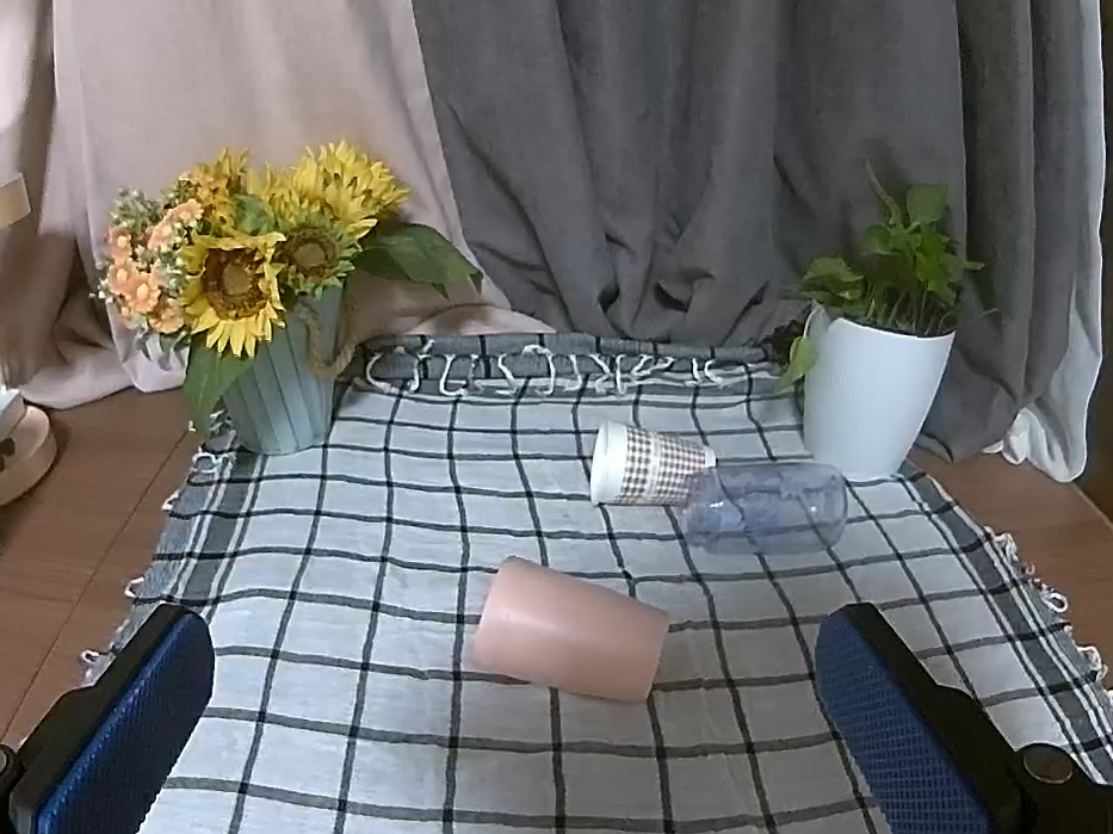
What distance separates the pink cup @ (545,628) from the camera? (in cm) about 40.2 centimetres
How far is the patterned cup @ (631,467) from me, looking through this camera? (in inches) about 22.2 inches
